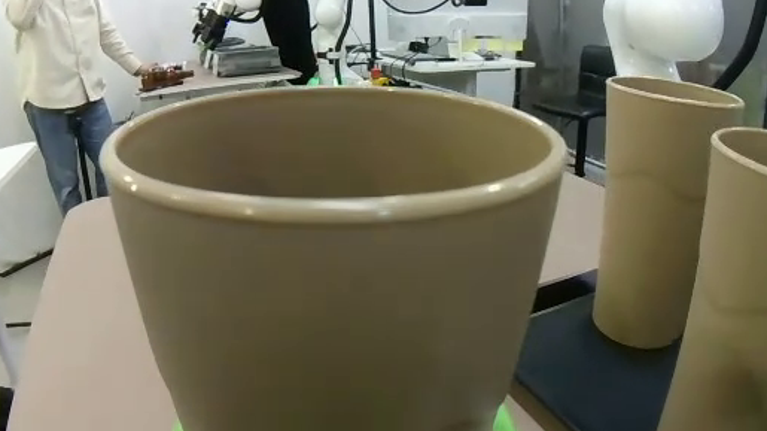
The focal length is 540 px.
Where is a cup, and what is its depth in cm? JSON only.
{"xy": [335, 246], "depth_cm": 5.6}
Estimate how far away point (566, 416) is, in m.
0.239
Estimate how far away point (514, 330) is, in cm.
7.7
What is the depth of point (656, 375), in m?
0.275
